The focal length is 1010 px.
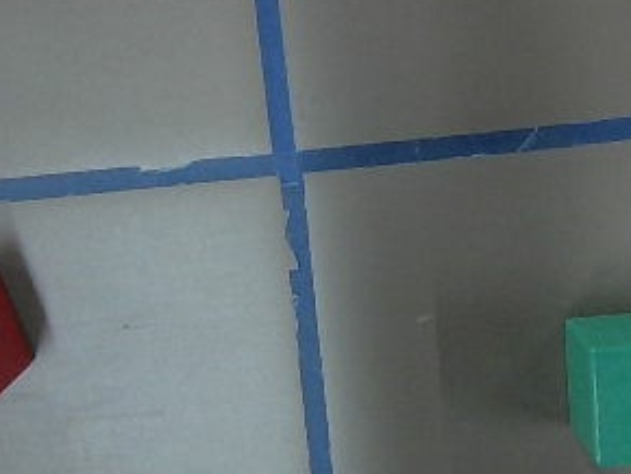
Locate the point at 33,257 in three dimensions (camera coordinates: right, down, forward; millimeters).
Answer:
(-123, 9, 445)

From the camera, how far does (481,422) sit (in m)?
0.45

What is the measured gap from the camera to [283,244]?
440 millimetres

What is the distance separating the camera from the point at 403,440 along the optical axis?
453 mm

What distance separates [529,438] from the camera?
0.45m

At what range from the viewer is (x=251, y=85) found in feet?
1.41

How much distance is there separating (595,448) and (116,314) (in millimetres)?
211

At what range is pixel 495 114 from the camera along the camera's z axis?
1.401 feet

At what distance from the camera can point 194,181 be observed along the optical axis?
437 mm

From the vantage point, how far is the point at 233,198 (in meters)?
0.44

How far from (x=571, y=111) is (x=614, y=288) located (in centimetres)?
8.0

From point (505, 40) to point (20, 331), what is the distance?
0.24 metres

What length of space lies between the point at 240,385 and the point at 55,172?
0.12m

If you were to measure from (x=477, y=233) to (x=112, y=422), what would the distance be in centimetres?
18.3

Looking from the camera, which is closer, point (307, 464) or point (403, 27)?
point (403, 27)

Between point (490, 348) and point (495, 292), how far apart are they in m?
0.03

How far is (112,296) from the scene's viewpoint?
1.467 ft

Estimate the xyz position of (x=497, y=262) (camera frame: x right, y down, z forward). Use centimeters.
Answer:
(7.9, 1.1, 43.8)

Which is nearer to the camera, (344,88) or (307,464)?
(344,88)

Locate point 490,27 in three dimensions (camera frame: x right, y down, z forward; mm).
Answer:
(74, -89, 421)
